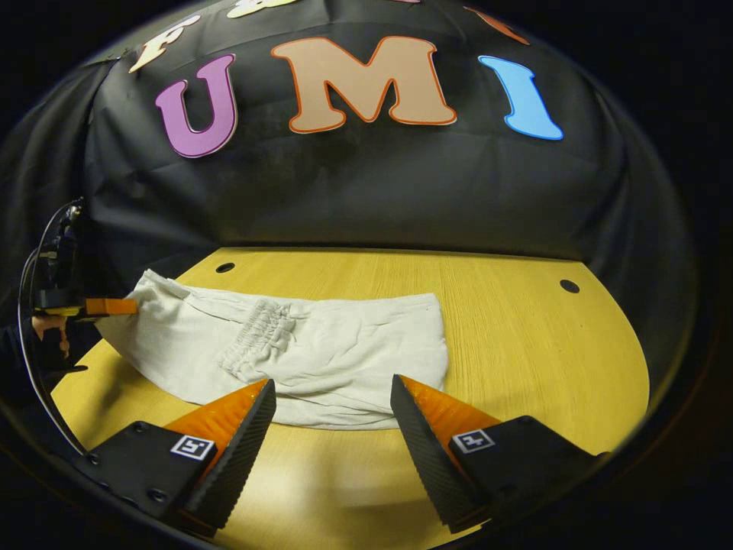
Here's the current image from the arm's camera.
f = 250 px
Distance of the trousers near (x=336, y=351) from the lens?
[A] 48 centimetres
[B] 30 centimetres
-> [B] 30 centimetres
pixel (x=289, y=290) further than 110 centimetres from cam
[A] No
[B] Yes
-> [A] No
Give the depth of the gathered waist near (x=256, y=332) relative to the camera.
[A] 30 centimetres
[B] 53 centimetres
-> [A] 30 centimetres
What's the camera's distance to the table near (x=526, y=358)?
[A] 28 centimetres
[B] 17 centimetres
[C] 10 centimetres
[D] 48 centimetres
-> [A] 28 centimetres
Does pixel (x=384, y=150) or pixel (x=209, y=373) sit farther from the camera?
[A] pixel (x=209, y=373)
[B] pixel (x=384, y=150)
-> [B] pixel (x=384, y=150)
